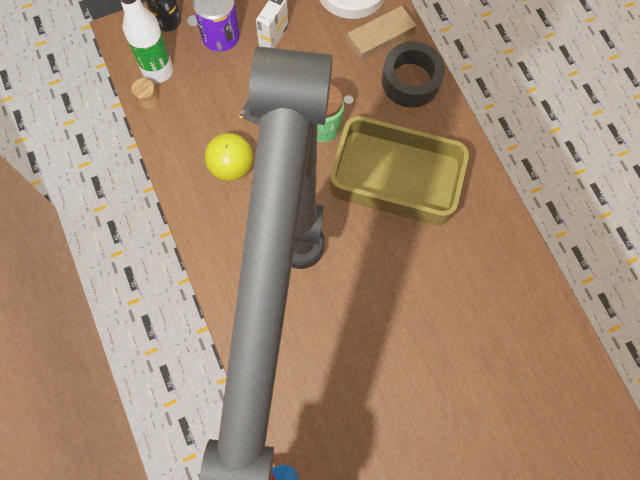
Question: Of the two, the box at (272,23) and the point at (537,12), which is closest to the camera?
Answer: The box at (272,23).

Question: Tell me how far it is between the cylinder at (145,93) and the box at (272,23).
Answer: Approximately 26 centimeters.

Question: What distance separates the point at (537,12) from the point at (243,165)?
Answer: Approximately 147 centimeters.

Question: If you measured straight from the point at (478,138) to the point at (436,89) with a ruler, what would you get?
Answer: Approximately 12 centimeters.

Question: Less than 80 centimeters from the camera: is that where the point at (436,89) is? (Y/N)
Answer: N.

Question: So how far away from us is the cylinder at (145,93) in this picture?
Answer: Approximately 121 centimeters.

Question: What depth does the camera see the point at (243,165) at?
Answer: Approximately 115 centimeters.

Question: Estimate the real-world distance between the point at (426,186) and the point at (474,421).
Answer: Approximately 41 centimeters.

